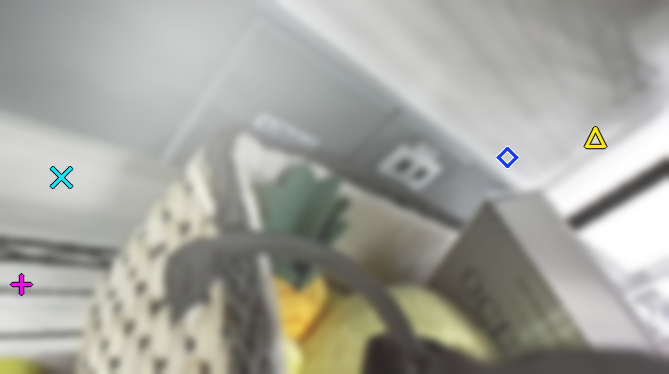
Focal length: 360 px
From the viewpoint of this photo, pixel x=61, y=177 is 28 cm away.
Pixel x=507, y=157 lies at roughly 46 cm from the camera.
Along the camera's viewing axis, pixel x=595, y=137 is 49 cm out.
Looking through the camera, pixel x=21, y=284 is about 37 cm away.
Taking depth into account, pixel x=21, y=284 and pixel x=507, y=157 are 58 cm apart.
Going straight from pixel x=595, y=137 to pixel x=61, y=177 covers 61 cm.
